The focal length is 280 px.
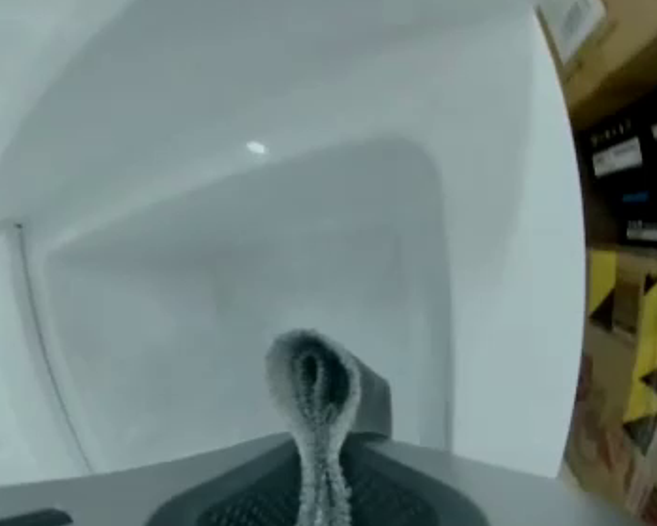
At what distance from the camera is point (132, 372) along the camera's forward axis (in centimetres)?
18.0

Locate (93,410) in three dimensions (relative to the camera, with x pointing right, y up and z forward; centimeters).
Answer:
(-17.4, -10.4, 15.5)

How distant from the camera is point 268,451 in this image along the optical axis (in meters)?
0.078

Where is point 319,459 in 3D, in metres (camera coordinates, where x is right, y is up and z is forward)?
(-0.003, -0.067, 0.084)

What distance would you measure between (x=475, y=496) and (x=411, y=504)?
0.66 inches

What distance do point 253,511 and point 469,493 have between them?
58mm

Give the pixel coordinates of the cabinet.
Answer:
(245,283)

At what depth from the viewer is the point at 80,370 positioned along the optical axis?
0.154 meters

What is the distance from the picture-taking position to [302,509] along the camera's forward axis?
2.91 inches

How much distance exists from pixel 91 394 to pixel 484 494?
0.788 feet

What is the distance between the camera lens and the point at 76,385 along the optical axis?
0.150 metres

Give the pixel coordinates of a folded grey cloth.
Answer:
[317,408]

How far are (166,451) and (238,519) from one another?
19.0 cm

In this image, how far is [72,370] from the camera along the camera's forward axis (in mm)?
150

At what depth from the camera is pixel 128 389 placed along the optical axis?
0.176 m

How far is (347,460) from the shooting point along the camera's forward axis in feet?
0.268
